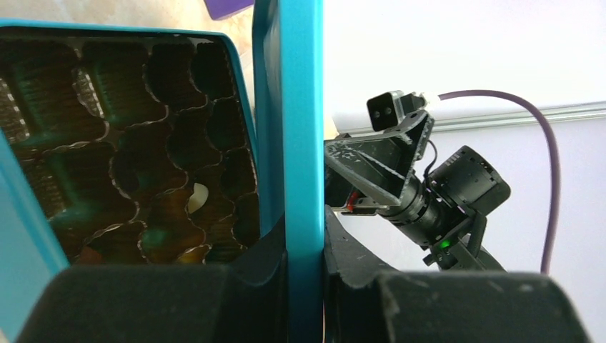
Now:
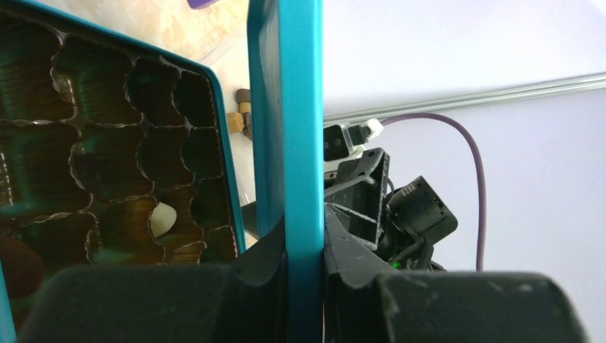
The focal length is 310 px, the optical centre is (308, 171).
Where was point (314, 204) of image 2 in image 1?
moved
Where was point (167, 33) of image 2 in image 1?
hidden
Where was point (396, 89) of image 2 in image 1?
hidden
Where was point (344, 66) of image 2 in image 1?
[369, 80]
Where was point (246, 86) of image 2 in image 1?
hidden
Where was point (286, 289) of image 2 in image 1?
on the gripper
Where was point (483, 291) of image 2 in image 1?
on the gripper
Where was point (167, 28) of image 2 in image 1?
hidden
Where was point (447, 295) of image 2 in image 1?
on the gripper
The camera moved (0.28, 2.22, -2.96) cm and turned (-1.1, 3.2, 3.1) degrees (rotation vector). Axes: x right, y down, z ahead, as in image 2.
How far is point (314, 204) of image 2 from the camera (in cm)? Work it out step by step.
Match in image 1: it moved, so can't triangulate
Estimated depth ≈ 8.8 cm
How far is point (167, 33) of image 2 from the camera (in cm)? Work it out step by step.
Match in image 1: hidden, so can't triangulate
Estimated depth ≈ 29.9 cm
